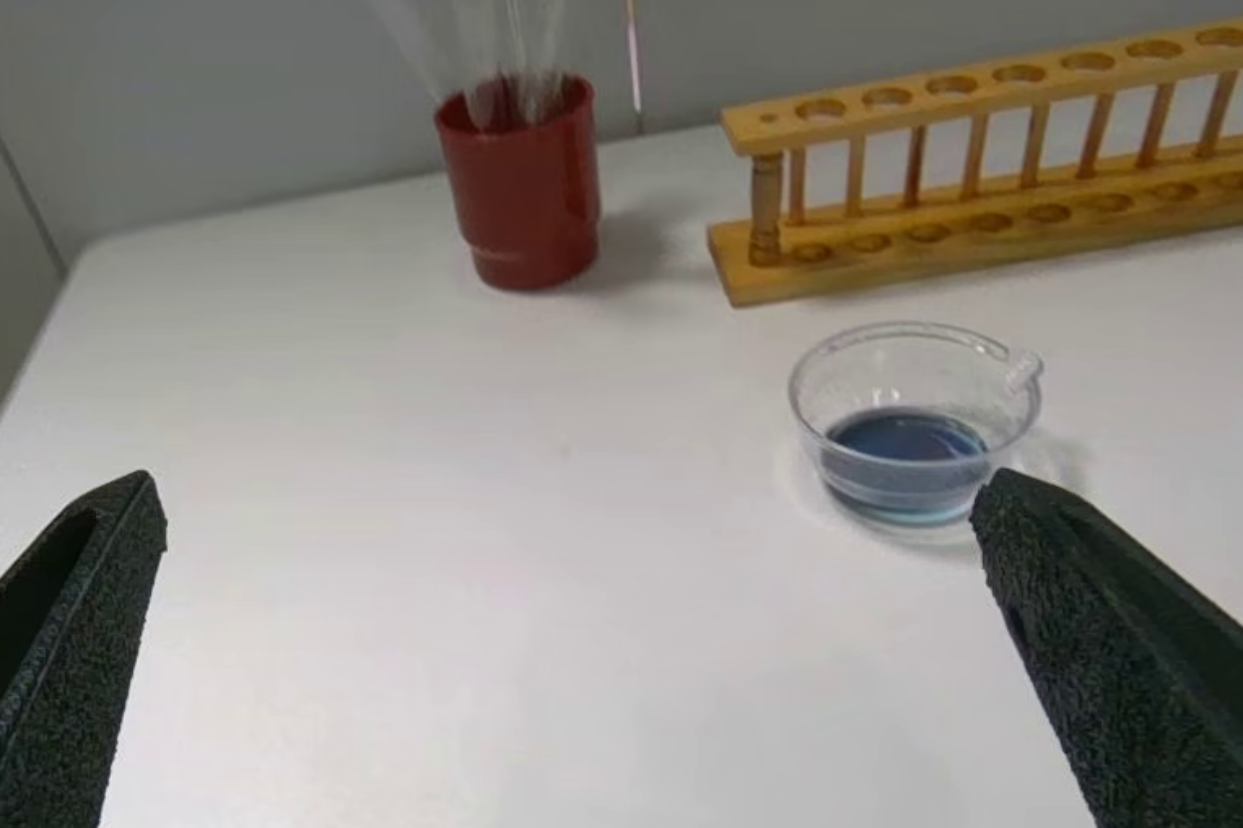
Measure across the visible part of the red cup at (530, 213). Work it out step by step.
Actual size ≈ 8.5 cm
Endpoints: (516, 124), (542, 286)
Size in the image = sqrt((542 - 516)^2 + (286 - 124)^2) = 164 px
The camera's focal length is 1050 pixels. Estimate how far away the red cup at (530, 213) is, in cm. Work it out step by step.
Distance = focal length * actual size / size in the image = 1050 * 8.5 / 164 = 54.4 cm
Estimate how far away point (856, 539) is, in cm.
38.8
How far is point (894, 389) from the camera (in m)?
0.434
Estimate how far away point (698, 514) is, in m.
0.412
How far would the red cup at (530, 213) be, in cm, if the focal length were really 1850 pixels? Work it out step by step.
Distance = focal length * actual size / size in the image = 1850 * 8.5 / 164 = 95.9 cm
